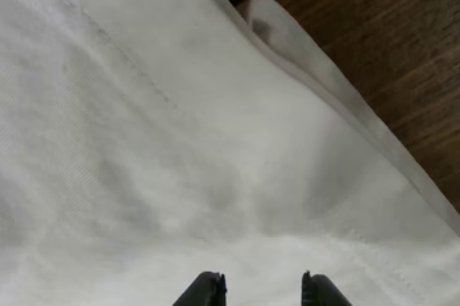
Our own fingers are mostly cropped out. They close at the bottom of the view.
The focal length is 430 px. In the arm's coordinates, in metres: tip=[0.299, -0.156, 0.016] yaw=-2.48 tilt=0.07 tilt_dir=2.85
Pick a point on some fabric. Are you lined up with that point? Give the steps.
Fabric: pixel (99, 154)
Spot straight below the gripper: (260, 222)
Offset right in the image ≈ -0.040 m
Offset up in the image ≈ 0.021 m
Image right, in the arm's axes = (cos(yaw), sin(yaw)) = (cos(-2.48), sin(-2.48)) = (-0.789, -0.614)
Image up, in the arm's axes = (-sin(yaw), cos(yaw)) = (0.614, -0.789)
Move = offset right · image right + offset up · image up = -0.040 · (-0.789, -0.614) + 0.021 · (0.614, -0.789) = (0.044, 0.008) m
New position = tip + move = (0.299, -0.156) + (0.044, 0.008) = (0.343, -0.148) m
Distance to move = √(0.044² + 0.008²) = 0.045 m
Lined up (within 0.02 m)? 0.045 ≥ 0.02, so no
